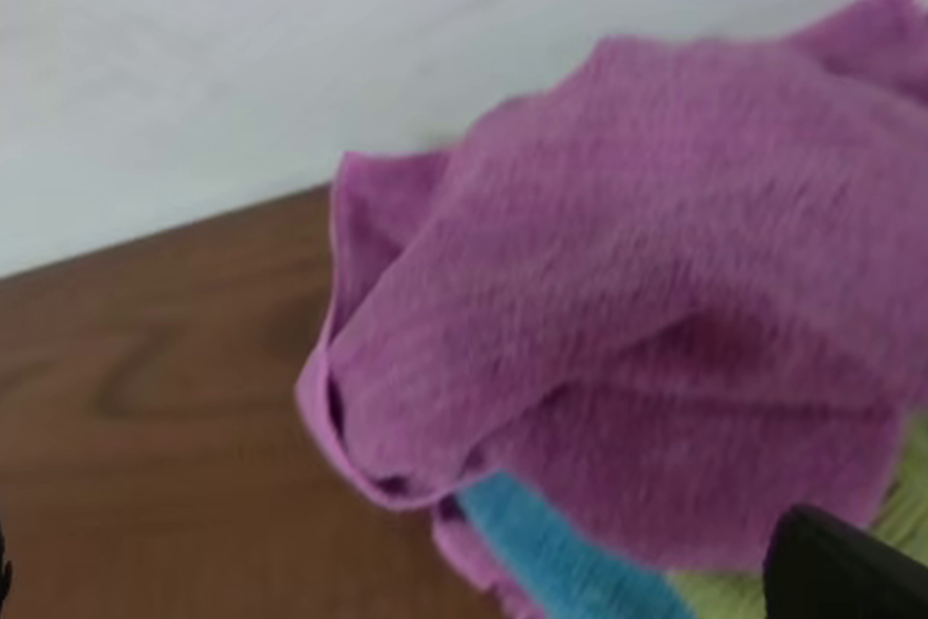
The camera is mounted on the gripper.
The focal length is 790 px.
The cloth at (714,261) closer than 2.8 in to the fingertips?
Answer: no
